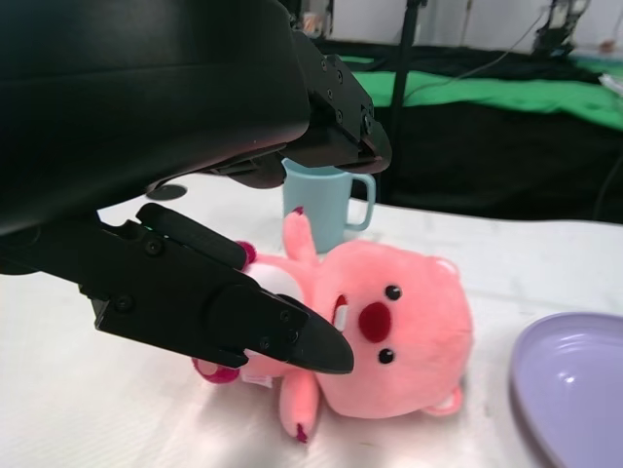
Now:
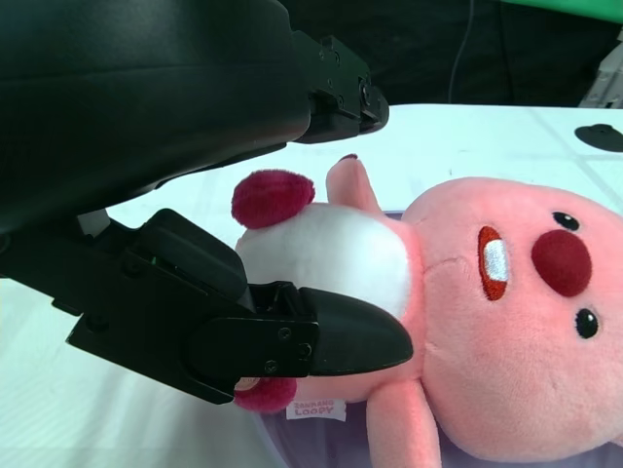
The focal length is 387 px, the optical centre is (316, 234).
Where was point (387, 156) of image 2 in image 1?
[570, 264]
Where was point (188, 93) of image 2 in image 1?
on the gripper
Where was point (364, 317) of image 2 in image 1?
on the gripper
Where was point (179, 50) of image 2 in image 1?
on the gripper
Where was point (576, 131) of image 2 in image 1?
out of view
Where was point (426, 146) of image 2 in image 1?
[604, 260]
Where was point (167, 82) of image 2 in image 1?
on the gripper
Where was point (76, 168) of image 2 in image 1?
on the gripper
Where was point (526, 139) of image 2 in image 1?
out of view
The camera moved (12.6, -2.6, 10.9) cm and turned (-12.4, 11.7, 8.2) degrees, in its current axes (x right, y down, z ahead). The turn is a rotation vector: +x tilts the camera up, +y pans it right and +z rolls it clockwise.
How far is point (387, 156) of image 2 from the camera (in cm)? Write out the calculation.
Match in image 1: (570, 264)
Lens distortion: small
Without the rotation = (570, 264) rotated by (12.4, -11.7, -8.2) degrees = (468, 153)
Shift in x = 468 − 387 = 81 px
Pixels from centre = 468 − 316 = 152 px
Depth = (focal length × move right − pixels from centre × move ahead) ÷ shift = (387 × 12.6 − 152 × 10.9) ÷ 81 = (4876.2 − 1656.8) ÷ 81 = 3219.4 ÷ 81 = 39.7 cm
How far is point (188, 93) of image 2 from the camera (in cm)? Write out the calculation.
Match in image 1: it moves with the camera, so can't triangulate
Depth ≈ 6.5 cm
